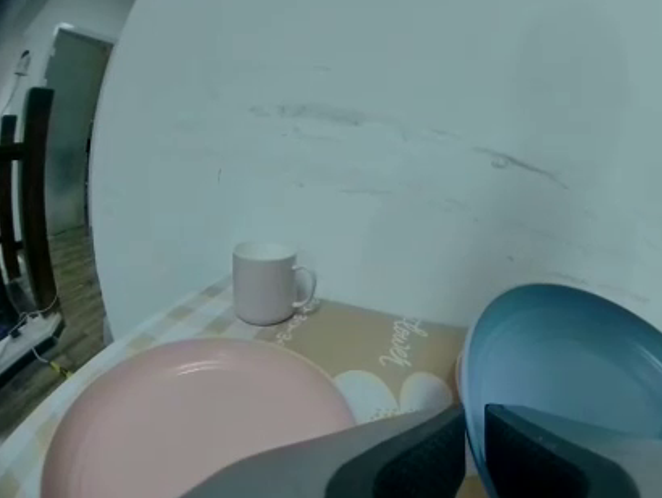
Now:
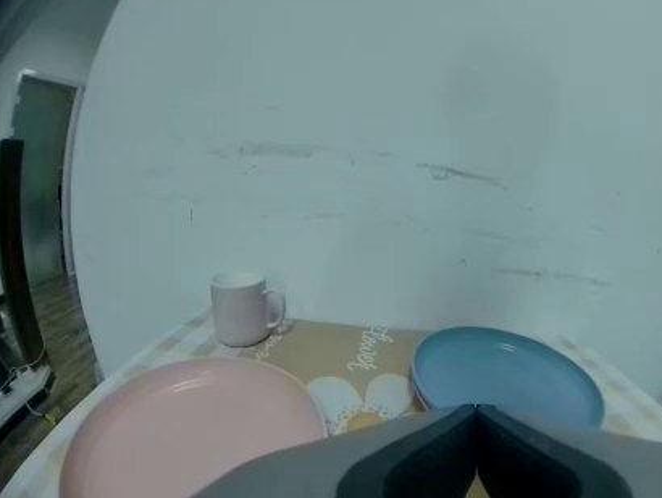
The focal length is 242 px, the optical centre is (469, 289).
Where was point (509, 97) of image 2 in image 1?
[577, 90]
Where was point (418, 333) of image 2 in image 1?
[458, 329]
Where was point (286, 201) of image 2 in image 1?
[326, 171]
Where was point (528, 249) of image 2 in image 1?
[578, 254]
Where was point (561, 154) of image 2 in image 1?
[623, 157]
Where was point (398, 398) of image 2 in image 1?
[432, 400]
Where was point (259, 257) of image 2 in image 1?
[289, 229]
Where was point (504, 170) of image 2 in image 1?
[565, 166]
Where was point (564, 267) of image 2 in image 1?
[610, 277]
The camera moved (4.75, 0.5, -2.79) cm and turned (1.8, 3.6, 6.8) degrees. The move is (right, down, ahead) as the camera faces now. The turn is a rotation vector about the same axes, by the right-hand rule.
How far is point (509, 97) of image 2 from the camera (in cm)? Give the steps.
In image 1: (577, 90)
Lens distortion: too large to triangulate
Depth ≈ 36.0 cm
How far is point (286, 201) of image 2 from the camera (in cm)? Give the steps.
In image 1: (326, 171)
Lens distortion: too large to triangulate
Depth ≈ 32.6 cm
